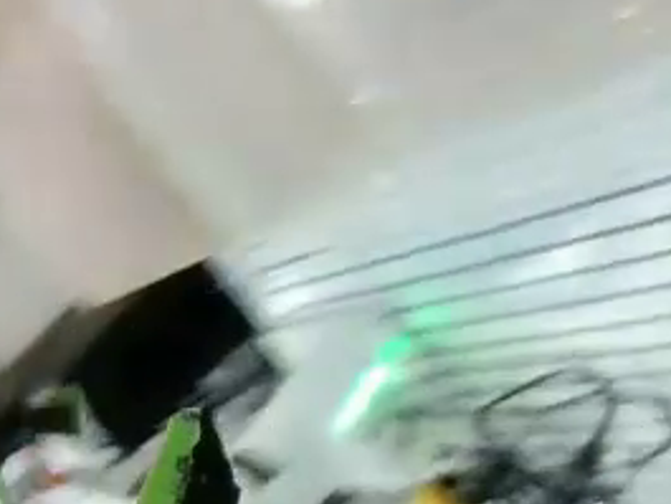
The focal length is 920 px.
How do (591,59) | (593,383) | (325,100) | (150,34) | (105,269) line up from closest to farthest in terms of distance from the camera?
(591,59) → (150,34) → (325,100) → (593,383) → (105,269)

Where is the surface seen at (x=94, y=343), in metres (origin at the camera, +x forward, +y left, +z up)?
(2.009, 0.539, -0.205)

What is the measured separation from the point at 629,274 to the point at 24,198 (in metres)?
0.631

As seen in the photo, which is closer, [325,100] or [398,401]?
[325,100]

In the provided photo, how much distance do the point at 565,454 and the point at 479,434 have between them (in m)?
0.105

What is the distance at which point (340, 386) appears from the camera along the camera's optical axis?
0.973 metres

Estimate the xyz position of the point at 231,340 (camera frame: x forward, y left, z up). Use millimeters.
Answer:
(2231, 255, -216)

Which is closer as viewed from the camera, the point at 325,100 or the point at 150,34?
the point at 150,34

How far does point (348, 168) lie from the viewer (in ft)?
1.734

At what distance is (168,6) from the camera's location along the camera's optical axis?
478 mm

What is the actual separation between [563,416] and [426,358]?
6.28 inches

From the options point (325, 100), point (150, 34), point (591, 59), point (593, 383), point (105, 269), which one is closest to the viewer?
point (591, 59)

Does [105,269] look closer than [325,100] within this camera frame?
No

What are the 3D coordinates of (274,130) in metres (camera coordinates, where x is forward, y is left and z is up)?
(0.508, 0.034, 0.067)

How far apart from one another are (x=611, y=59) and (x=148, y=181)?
452mm

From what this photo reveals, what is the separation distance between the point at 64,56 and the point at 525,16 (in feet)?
1.404

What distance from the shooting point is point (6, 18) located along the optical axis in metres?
0.731

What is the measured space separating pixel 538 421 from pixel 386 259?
0.741ft

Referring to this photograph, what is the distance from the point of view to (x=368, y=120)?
52.7cm

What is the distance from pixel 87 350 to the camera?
199.5 centimetres

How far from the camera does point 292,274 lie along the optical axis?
1.013 m

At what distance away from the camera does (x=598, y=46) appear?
39.6cm

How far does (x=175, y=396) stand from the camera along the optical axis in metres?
2.109
